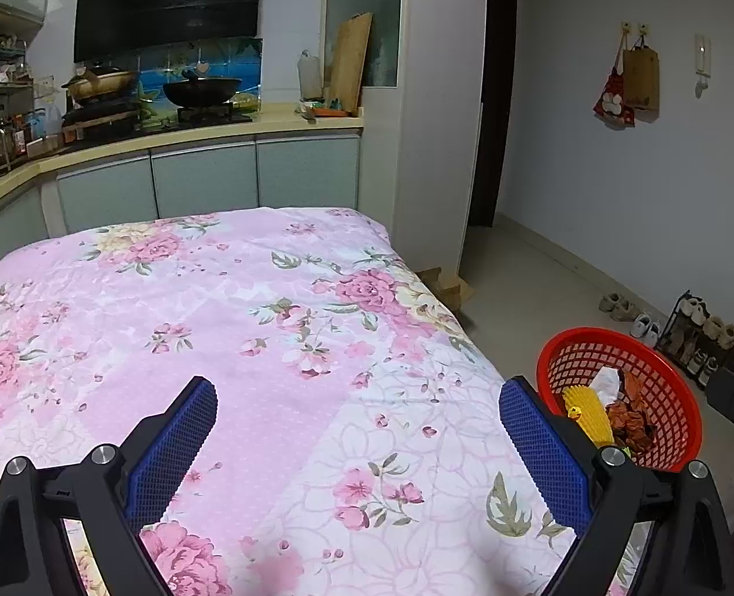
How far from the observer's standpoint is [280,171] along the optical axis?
3.775 feet

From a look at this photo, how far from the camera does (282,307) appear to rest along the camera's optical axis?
32.9cm

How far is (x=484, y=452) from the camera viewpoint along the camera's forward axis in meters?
0.205

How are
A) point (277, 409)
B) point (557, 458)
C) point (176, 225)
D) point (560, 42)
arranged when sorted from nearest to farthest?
point (557, 458), point (277, 409), point (176, 225), point (560, 42)

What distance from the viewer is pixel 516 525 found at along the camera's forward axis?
163 millimetres

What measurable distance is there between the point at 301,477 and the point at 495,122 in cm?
246.0

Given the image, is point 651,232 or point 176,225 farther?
point 651,232

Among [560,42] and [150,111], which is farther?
[560,42]

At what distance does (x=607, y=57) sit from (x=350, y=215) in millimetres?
1949

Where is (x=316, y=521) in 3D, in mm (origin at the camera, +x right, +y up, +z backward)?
(-26, -121, -165)

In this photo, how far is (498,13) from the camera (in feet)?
5.391

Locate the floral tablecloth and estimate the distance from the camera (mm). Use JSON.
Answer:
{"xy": [217, 338], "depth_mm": 287}

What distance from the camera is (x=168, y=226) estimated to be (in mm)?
468

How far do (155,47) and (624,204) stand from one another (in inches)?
98.08

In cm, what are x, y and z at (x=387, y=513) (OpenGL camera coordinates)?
(1.2, -11.9, -17.1)

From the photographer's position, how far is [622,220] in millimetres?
1595

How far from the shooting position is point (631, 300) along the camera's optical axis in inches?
63.49

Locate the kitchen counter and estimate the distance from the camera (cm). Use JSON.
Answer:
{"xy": [181, 143], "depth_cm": 95.5}

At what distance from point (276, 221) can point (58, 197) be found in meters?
0.975
